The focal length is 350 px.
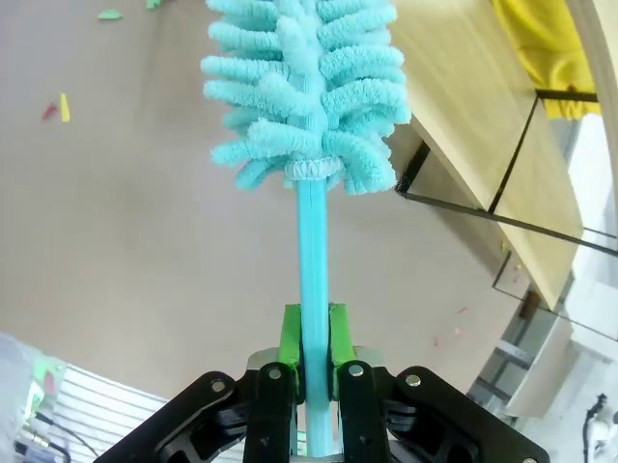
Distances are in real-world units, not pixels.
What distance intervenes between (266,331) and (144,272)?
18.4cm

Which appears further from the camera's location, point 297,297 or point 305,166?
point 297,297

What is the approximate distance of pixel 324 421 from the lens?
0.121 metres

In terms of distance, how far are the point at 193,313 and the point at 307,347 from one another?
0.317 m

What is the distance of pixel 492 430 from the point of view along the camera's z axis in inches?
2.98

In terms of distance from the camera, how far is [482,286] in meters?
0.700

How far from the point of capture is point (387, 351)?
59.6 centimetres

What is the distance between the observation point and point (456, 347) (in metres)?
0.718

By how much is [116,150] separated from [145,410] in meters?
0.485

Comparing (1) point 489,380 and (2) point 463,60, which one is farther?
(1) point 489,380

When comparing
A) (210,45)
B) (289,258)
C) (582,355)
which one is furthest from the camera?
(582,355)

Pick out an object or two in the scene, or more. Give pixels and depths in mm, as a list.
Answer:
- teal fluffy duster (304,92): 104 mm

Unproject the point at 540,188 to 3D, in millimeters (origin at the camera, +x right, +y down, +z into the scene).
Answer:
(336, -70, 431)

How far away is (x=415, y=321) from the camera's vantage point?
61.1cm

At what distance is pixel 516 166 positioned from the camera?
0.382m

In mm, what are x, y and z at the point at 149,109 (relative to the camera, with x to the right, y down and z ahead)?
(-165, -131, 318)

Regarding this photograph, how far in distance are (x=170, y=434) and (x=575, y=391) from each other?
11.232 ft

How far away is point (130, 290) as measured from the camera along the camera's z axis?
1.170 ft
